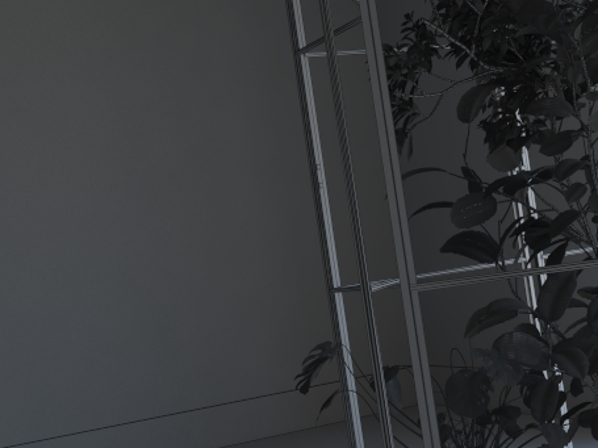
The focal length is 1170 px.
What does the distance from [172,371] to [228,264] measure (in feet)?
2.96

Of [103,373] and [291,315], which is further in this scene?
[291,315]

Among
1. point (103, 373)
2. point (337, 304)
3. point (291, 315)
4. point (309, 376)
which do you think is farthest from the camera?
point (291, 315)

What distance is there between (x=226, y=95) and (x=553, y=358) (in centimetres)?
602

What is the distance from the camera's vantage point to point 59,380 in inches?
328

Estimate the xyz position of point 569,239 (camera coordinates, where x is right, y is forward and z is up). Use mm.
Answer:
(968, 4134, -56)

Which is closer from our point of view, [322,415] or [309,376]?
[309,376]

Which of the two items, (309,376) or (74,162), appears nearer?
(309,376)

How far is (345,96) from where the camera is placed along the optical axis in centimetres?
944

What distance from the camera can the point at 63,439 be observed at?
8296 millimetres

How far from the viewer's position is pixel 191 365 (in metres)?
8.72

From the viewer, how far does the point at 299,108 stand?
365 inches

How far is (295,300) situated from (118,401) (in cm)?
157

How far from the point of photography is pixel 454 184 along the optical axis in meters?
8.69

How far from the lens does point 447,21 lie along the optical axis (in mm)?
4371

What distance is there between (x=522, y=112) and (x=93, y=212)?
5.03m

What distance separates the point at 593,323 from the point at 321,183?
71.3 inches

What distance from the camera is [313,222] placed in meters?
9.23

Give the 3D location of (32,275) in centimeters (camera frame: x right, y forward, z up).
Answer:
(-188, 831, -36)

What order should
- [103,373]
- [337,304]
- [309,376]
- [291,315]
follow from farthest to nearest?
1. [291,315]
2. [103,373]
3. [337,304]
4. [309,376]

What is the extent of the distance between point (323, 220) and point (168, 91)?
3755 mm

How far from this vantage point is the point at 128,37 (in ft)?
28.7

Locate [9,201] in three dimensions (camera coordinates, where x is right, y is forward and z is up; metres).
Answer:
(-2.03, 8.29, 0.16)
